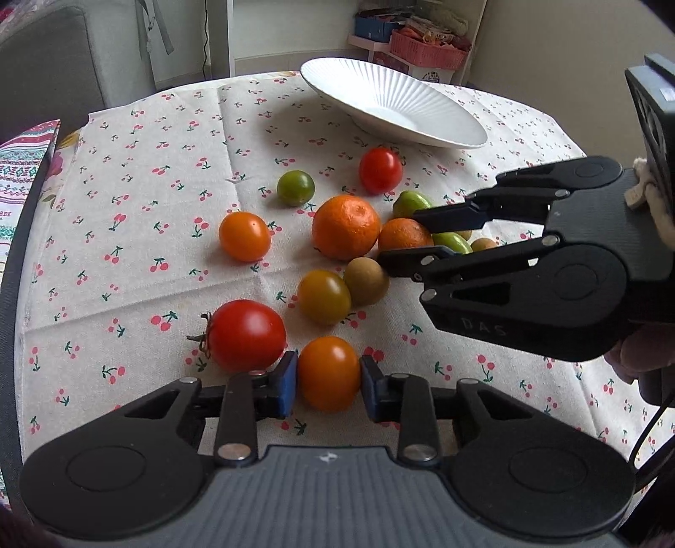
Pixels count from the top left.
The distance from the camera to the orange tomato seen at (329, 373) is 13.2 centimeters.
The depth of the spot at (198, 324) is 17.3 centimeters.
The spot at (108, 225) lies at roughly 20.3 centimeters from the camera.
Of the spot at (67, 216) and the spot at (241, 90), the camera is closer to the spot at (67, 216).
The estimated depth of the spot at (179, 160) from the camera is 24.8 centimeters.
